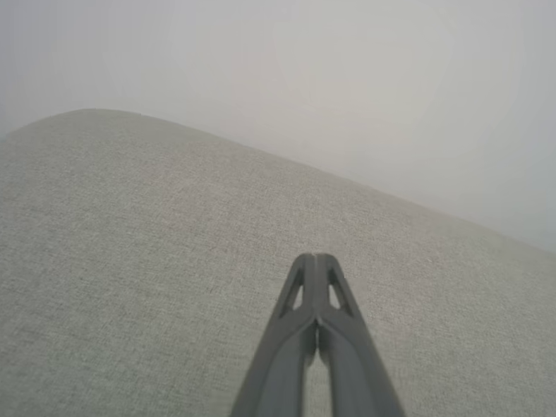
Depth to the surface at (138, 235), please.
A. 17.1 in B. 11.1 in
B
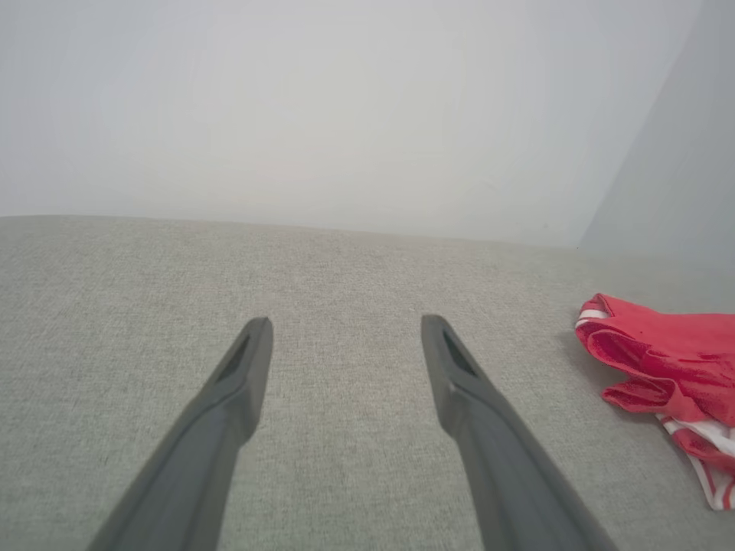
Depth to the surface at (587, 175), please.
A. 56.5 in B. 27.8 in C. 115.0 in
B
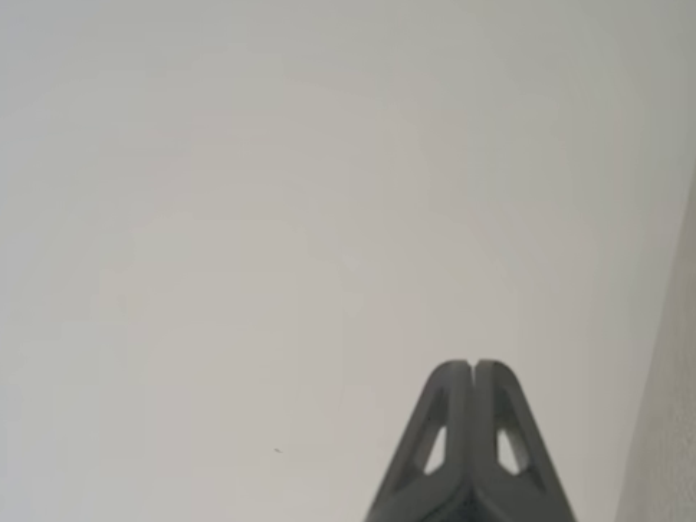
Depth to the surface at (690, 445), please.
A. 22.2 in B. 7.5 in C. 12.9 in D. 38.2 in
C
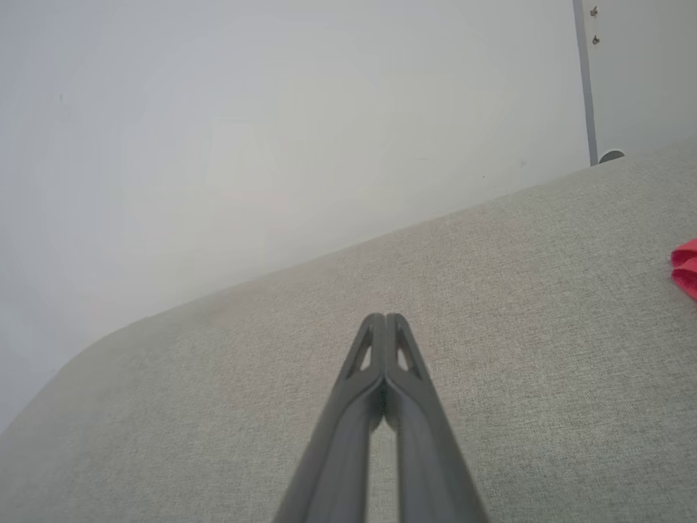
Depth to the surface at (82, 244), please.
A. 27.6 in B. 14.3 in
A
